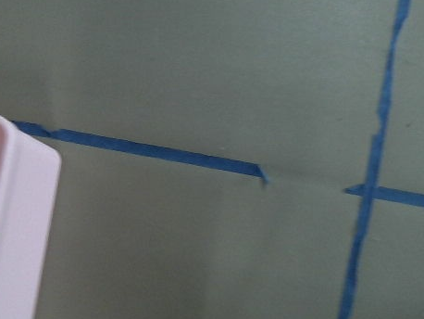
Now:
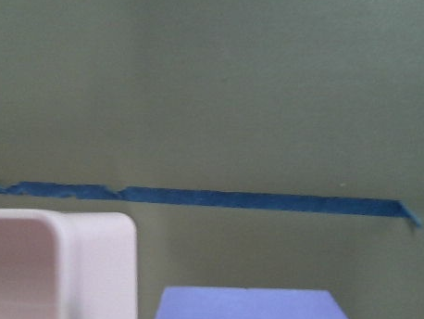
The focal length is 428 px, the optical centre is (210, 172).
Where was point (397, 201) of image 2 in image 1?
[257, 165]
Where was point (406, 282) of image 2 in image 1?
[255, 223]
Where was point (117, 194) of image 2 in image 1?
[50, 133]
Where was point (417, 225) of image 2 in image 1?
[267, 184]
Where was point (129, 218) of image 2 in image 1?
[57, 152]
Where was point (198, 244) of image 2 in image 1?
[109, 179]
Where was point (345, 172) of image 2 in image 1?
[225, 140]
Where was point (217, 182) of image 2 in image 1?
[131, 134]
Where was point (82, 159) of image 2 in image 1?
[26, 101]
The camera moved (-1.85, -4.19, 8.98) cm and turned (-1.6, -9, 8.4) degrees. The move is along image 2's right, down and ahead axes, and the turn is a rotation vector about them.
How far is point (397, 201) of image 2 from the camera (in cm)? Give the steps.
Match in image 1: (257, 165)
Lens distortion: small
Corrected for the turn = (257, 165) rotated by (1.6, 9, -8.4) degrees = (324, 141)
Disparity in x = 324 - 397 = -73 px
Pixels from centre = 324 - 210 = 114 px
Depth = (focal length * move right - pixels from centre * move ahead) / disparity = (428 * (-1.85) - 114 * 8.98) / (-73) = (-791.8 - 1023.72) / (-73) = -1815.52 / (-73) = 24.9 cm
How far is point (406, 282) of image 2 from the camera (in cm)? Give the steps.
Match in image 1: (255, 223)
Lens distortion: small
Corrected for the turn = (255, 223) rotated by (1.6, 9, -8.4) degrees = (331, 200)
Disparity in y = 200 - 282 = -82 px
Pixels from centre = 200 - 172 = 28 px
Depth = (focal length * move down - pixels from centre * move ahead) / disparity = (428 * (-4.19) - 28 * 8.98) / (-82) = (-1793.32 - 251.44) / (-82) = -2044.76 / (-82) = 24.9 cm
